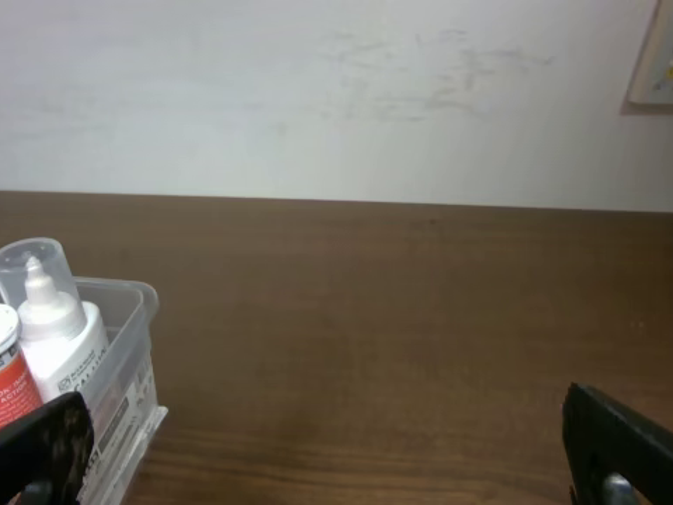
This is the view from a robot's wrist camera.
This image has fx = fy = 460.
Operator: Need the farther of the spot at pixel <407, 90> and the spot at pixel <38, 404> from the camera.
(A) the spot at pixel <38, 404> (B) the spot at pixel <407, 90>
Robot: (B) the spot at pixel <407, 90>
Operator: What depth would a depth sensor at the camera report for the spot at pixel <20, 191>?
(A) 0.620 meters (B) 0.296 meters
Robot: (A) 0.620 meters
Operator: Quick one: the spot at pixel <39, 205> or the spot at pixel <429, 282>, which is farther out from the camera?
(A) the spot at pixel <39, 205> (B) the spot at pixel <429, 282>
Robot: (A) the spot at pixel <39, 205>
